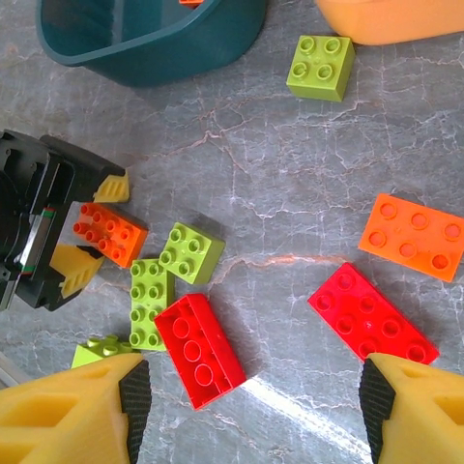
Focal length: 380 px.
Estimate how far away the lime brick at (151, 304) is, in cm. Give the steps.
Actual span ≈ 6.2 cm
Opposite edges: (151, 350), (152, 259)
Span in pixels = sqrt((152 - 151)^2 + (350 - 259)^2) = 91 px
Distance = focal length * actual span / span in pixels = 380 * 6.2 / 91 = 25.9 cm
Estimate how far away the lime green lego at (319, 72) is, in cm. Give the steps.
Actual span ≈ 3.5 cm
Opposite edges: (317, 99), (324, 37)
Span in pixels = sqrt((324 - 317)^2 + (99 - 37)^2) = 62 px
Distance = focal length * actual span / span in pixels = 380 * 3.5 / 62 = 21.5 cm
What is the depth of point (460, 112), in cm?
20.5
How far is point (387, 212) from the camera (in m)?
0.198
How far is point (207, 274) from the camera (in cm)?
25.4
